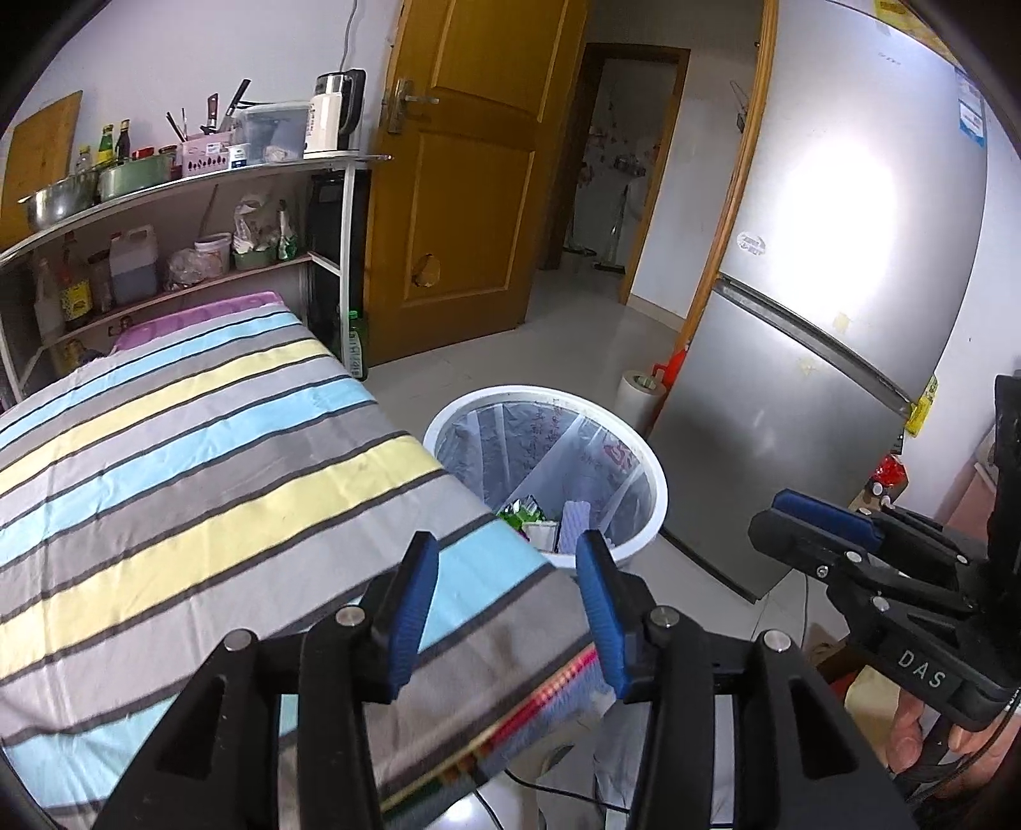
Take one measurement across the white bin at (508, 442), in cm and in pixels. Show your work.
True size ≈ 23.9 cm
Edge pixels: (439, 413), (666, 509)
Size in pixels = √((666 - 439)² + (509 - 413)²) = 246 px
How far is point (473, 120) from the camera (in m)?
0.959
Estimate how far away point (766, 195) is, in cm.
48.6
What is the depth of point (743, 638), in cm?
70.5
